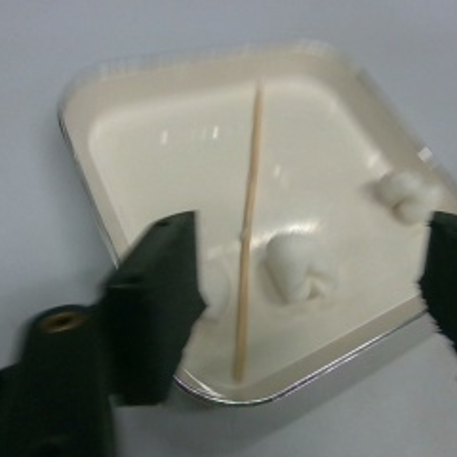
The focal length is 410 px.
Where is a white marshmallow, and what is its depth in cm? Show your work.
Pixel: (299, 267)
Edges: (273, 279), (323, 255)
Apparent size = sqrt((323 - 273)^2 + (279 - 255)^2) = 55 px
Actual size: about 2.1 cm
Depth = focal length * actual size / apparent size = 410 * 2.1 / 55 = 15.7 cm
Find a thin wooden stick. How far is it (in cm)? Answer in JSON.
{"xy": [242, 328], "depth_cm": 15.3}
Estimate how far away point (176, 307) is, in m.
0.083
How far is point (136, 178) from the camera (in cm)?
17.5
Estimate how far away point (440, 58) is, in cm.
28.6
